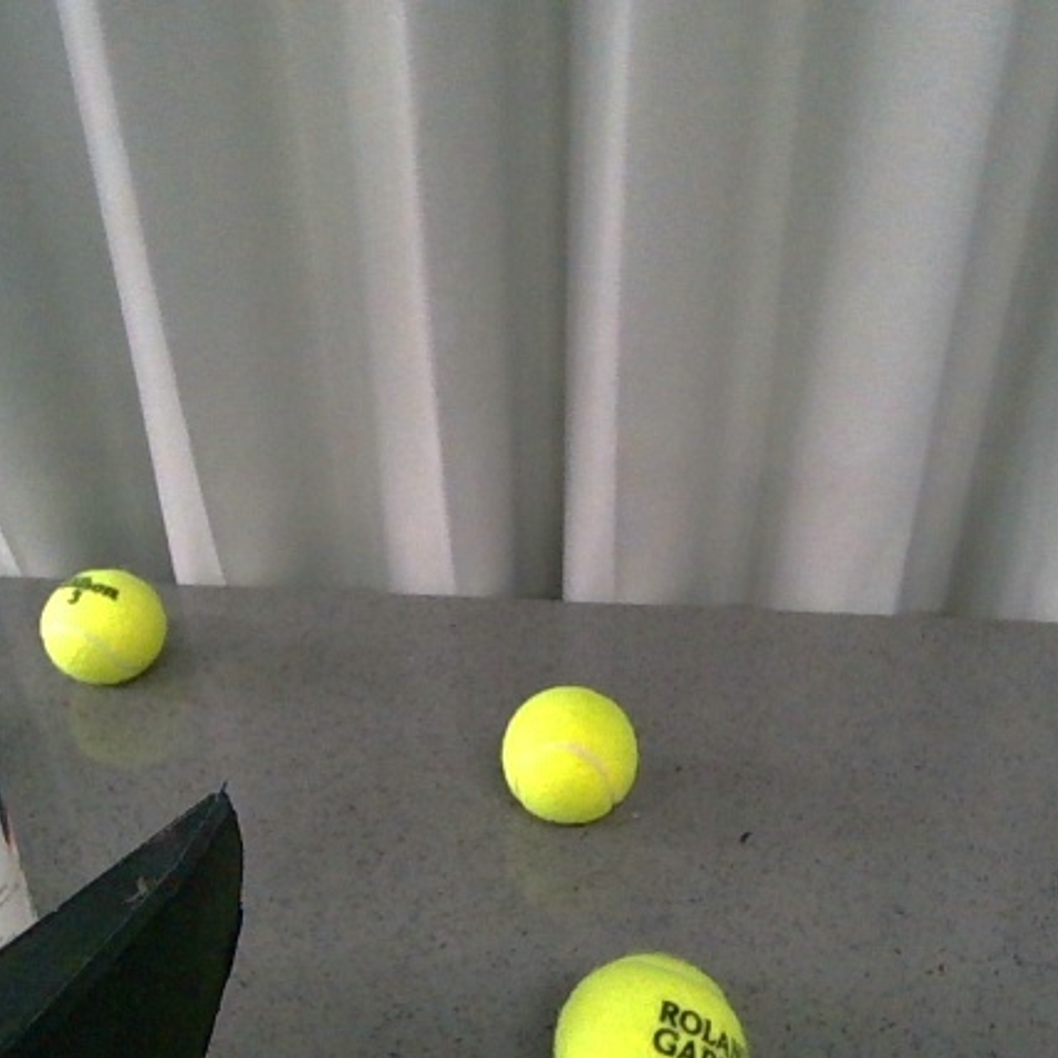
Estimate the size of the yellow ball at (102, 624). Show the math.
Real size ~ 6.6 cm
Edges: (102, 571), (102, 682)
Size in the image = 682 - 571 = 111 px
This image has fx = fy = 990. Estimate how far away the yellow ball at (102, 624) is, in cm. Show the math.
Distance from the camera = focal length * real size / size in the image = 990 * 6.6 / 111 = 58.9 cm
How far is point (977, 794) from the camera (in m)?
0.520
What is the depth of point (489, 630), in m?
0.658
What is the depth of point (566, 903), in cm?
45.4
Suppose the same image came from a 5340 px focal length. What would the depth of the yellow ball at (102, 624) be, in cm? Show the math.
Distance from the camera = focal length * real size / size in the image = 5340 * 6.6 / 111 = 317.5 cm
